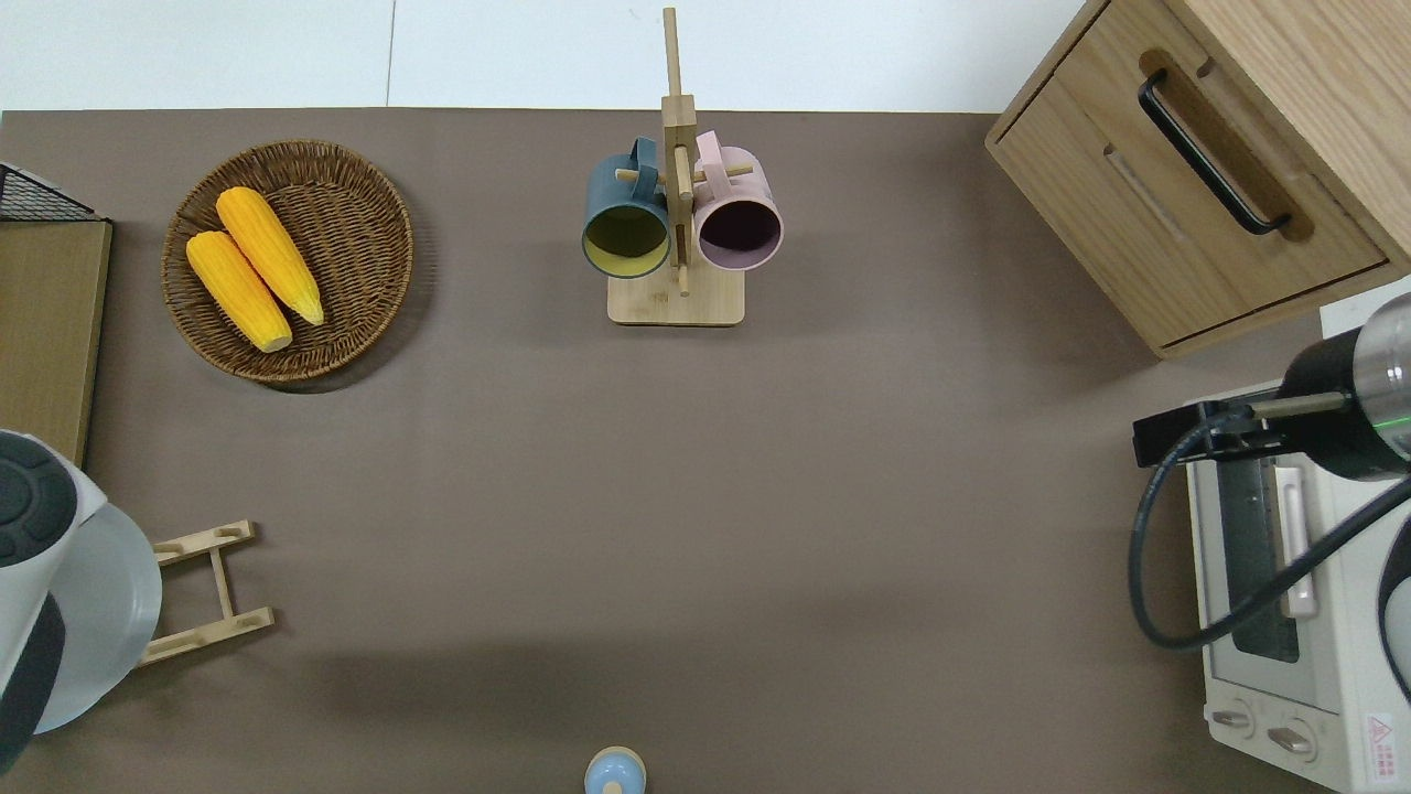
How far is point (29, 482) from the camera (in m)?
0.355
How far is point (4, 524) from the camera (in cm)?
34.1
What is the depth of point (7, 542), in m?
0.338
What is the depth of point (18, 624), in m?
0.355
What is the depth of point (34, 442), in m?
0.368
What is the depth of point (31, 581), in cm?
35.1
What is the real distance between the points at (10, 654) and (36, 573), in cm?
4.0
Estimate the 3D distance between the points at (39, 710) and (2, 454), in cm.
12.5
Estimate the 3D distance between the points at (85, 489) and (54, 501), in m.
0.165
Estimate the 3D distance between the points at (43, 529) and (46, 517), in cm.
0.6
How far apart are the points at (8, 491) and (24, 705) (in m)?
0.103
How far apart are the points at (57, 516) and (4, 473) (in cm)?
2.8
